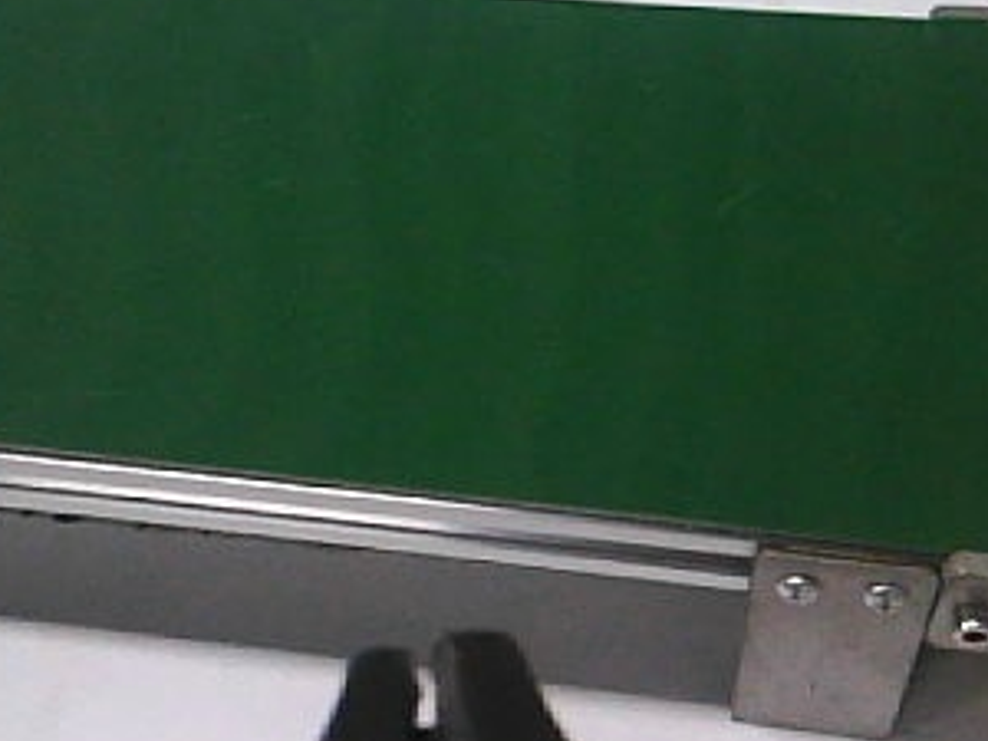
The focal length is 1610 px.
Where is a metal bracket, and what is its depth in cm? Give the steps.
Location: (834, 640)
Endpoints: (747, 627), (917, 652)
Span in pixels = √((917 - 747)² + (652 - 627)²) = 172 px
True span ≈ 3.2 cm
Depth = focal length · true span / span in pixels = 1610 · 3.2 / 172 = 30.0 cm
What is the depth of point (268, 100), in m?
0.382
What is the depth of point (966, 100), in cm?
36.4
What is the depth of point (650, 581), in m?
0.319
